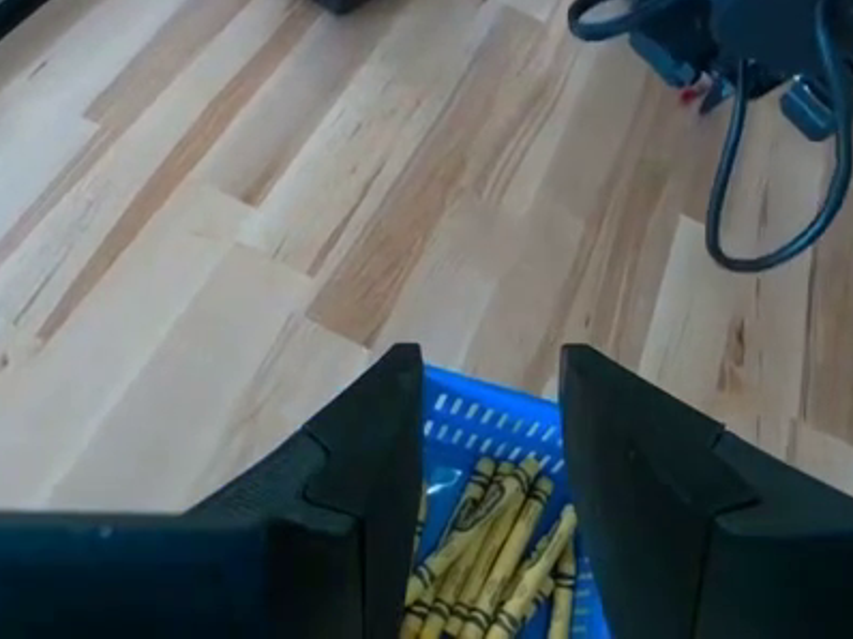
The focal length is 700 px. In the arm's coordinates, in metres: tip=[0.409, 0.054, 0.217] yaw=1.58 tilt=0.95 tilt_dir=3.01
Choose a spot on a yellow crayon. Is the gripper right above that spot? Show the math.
Yellow crayon: pixel (566, 571)
Spot straight below the gripper: (363, 595)
Offset right in the picture: about 0.088 m
Offset up in the picture: about 0.010 m
Picture right, in the arm's axes = (cos(yaw), sin(yaw)) = (cos(1.58), sin(1.58)) = (-0.009, 1.000)
Picture up, in the arm's axes = (-sin(yaw), cos(yaw)) = (-1.000, -0.009)
Move = offset right * picture right + offset up * picture up = 0.088 * (-0.009, 1.000) + 0.010 * (-1.000, -0.009) = (-0.011, 0.088) m
Target = tip + move = (0.409, 0.054) + (-0.011, 0.088) = (0.398, 0.142) m
Distance to move = sqrt((-0.011)^2 + 0.088^2) = 0.089 m
Lined up (within 0.02 m)? 0.089 >= 0.02, so no
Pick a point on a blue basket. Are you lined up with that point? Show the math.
Blue basket: pixel (496, 423)
Spot straight below the gripper: (363, 595)
Offset right in the picture: about 0.051 m
Offset up in the picture: about 0.066 m
Picture right, in the arm's axes = (cos(yaw), sin(yaw)) = (cos(1.58), sin(1.58)) = (-0.009, 1.000)
Picture up, in the arm's axes = (-sin(yaw), cos(yaw)) = (-1.000, -0.009)
Move = offset right * picture right + offset up * picture up = 0.051 * (-0.009, 1.000) + 0.066 * (-1.000, -0.009) = (-0.066, 0.050) m
Target = tip + move = (0.409, 0.054) + (-0.066, 0.050) = (0.343, 0.104) m
Distance to move = sqrt((-0.066)^2 + 0.050^2) = 0.083 m
Lined up (within 0.02 m)? 0.083 >= 0.02, so no
